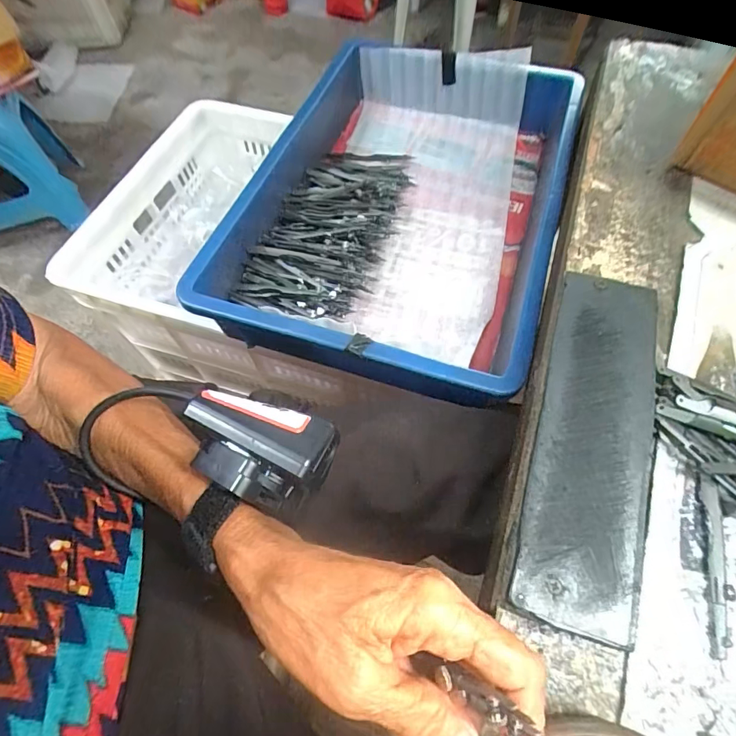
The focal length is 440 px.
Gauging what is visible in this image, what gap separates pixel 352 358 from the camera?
347mm

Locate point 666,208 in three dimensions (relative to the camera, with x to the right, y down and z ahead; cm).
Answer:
(22.9, -12.2, 33.6)

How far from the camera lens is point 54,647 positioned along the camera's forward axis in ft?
0.67

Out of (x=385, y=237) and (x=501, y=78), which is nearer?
(x=385, y=237)

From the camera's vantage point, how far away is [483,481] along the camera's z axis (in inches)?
12.07

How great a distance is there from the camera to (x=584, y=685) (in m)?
0.20

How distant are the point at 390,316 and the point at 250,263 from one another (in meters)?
0.14

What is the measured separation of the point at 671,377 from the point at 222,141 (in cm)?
61.9

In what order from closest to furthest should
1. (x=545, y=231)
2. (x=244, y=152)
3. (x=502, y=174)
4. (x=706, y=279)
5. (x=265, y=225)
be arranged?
(x=706, y=279), (x=545, y=231), (x=265, y=225), (x=502, y=174), (x=244, y=152)

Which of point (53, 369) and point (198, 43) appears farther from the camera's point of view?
point (198, 43)

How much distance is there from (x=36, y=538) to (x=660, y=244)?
1.400 feet

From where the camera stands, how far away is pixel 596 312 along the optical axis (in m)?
0.28

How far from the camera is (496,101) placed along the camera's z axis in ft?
1.74

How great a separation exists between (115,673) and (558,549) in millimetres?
240

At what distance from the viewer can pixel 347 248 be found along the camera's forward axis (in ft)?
1.37

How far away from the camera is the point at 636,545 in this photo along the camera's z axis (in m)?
0.22

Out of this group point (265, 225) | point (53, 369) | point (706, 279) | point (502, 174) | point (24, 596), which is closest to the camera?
point (24, 596)

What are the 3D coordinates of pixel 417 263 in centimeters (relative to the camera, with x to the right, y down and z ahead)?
(5.2, -10.9, 45.7)

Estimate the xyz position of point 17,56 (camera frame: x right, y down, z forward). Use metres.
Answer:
(-0.722, -0.641, 0.899)

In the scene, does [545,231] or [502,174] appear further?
[502,174]

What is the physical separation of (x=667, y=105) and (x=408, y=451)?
15.44 inches

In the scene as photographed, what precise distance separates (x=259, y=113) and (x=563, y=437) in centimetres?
58.5

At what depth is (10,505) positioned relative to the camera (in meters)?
0.21
